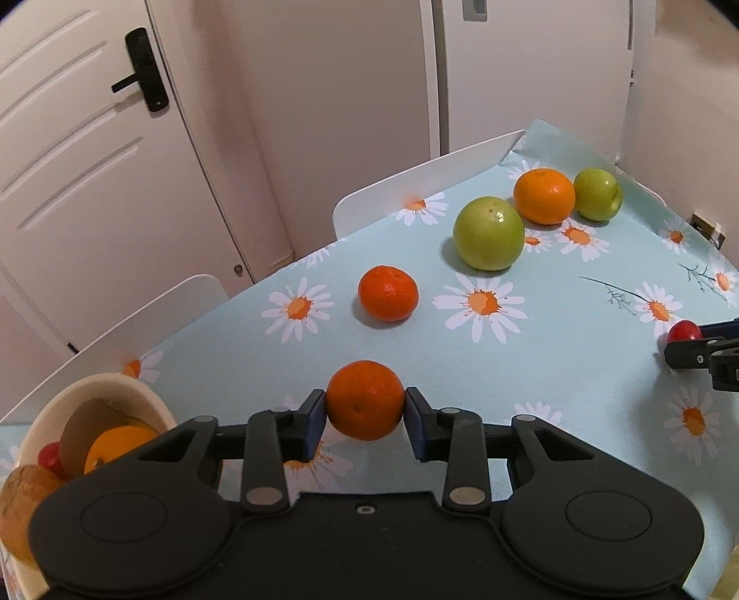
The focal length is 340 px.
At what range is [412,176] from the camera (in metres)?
0.297

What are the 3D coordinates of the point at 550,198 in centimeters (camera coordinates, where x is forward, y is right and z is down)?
(25.5, 15.9, -10.4)

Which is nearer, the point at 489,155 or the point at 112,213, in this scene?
the point at 489,155

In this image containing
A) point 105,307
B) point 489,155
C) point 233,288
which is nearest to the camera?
point 489,155

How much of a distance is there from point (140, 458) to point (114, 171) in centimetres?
107.4

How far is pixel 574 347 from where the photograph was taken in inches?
7.83

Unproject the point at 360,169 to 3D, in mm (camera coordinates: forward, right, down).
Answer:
(566, -10, -262)

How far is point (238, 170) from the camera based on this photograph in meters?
1.006

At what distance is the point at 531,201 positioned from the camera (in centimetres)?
26.5

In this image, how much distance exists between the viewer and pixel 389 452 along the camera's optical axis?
17.6 centimetres

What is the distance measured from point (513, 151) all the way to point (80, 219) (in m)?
1.129

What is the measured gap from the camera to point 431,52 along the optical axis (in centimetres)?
29.2

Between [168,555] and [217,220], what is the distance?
1204 mm

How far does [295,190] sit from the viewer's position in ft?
3.017

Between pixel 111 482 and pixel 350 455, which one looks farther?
pixel 350 455

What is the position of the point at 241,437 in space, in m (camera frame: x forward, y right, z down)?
(0.096, -0.038, 0.036)

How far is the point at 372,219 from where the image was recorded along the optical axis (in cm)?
29.9

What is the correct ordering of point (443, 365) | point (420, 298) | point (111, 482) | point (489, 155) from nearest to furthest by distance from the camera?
point (111, 482), point (443, 365), point (420, 298), point (489, 155)

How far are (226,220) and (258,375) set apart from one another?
1044 mm

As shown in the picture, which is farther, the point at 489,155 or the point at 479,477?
the point at 489,155

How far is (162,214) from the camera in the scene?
0.935 m

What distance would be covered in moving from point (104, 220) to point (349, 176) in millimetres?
809

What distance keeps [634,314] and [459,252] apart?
0.493 ft
